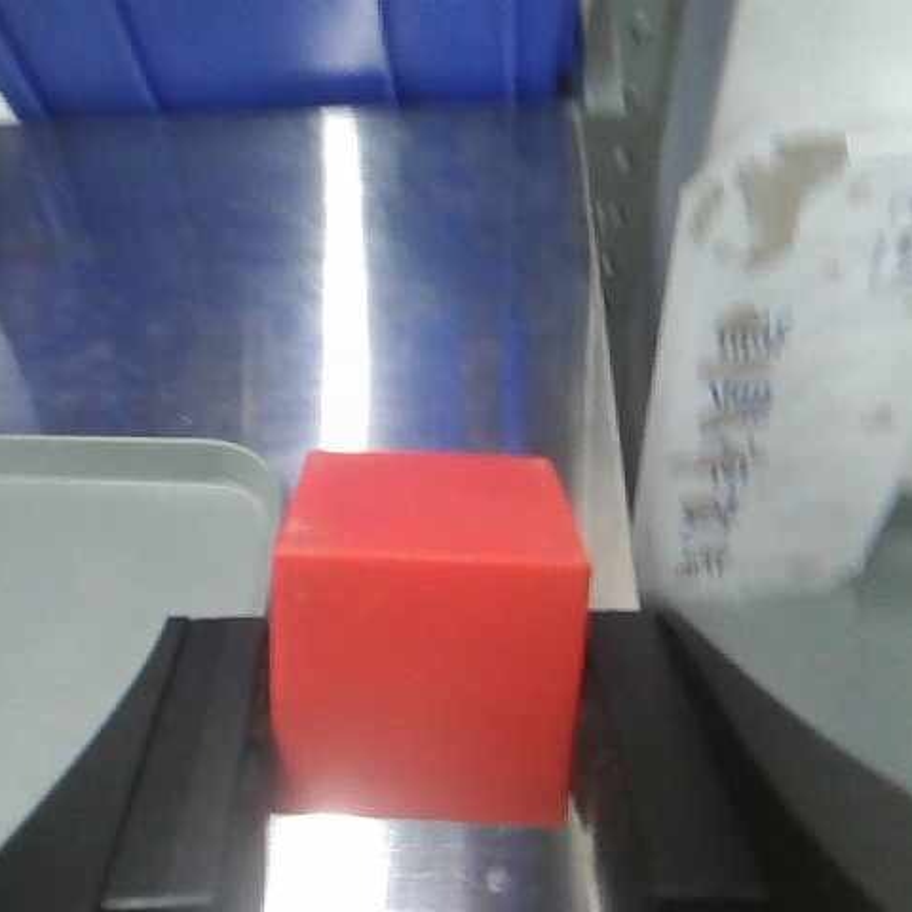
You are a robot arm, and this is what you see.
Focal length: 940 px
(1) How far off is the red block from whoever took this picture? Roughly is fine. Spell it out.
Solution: ninety-eight millimetres
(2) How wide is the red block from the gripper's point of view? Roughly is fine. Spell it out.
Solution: thirty-three millimetres
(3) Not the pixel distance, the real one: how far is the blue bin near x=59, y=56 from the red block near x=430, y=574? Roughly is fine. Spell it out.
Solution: four hundred eighty-four millimetres
